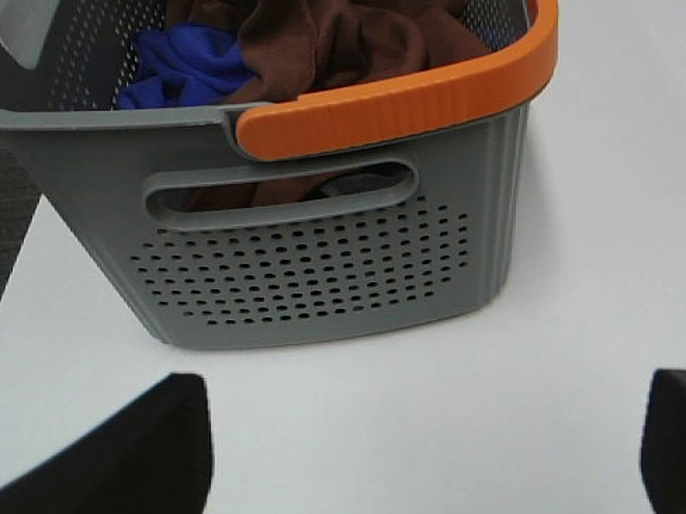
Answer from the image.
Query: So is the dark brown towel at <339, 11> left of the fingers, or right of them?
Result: Left!
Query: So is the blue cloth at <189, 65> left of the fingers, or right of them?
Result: Left!
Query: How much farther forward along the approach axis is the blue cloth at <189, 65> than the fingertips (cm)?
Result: Approximately 37.7 cm.
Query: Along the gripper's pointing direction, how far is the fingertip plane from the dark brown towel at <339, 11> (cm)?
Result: Looks like 35.3 cm.
